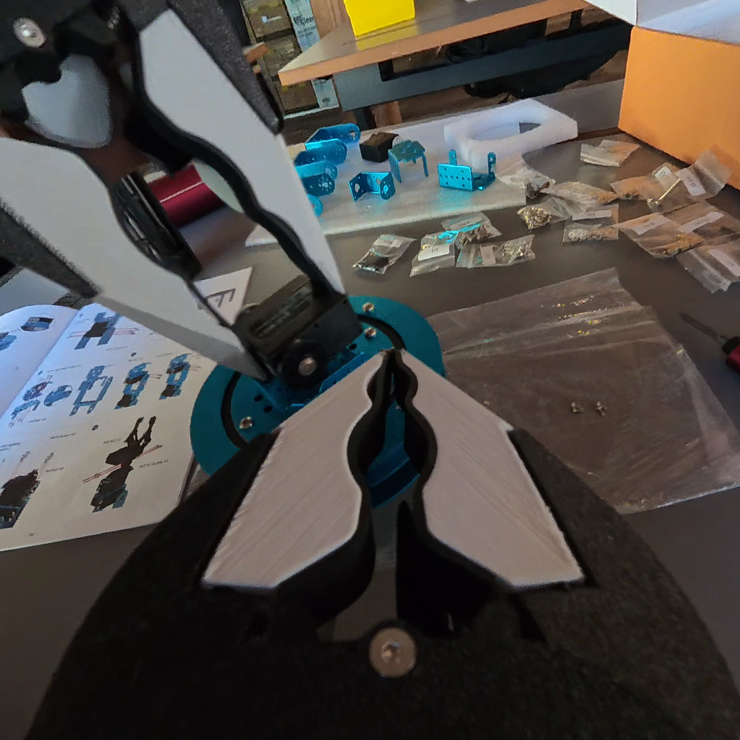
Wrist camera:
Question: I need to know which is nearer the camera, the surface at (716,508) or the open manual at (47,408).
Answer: surface at (716,508)

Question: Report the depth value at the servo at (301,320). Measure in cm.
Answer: 16.0

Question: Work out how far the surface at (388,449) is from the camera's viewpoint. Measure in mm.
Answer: 154

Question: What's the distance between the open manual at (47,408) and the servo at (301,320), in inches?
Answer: 12.9

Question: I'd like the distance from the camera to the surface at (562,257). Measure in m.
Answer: 0.317

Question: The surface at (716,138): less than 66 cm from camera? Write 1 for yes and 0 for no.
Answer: 1

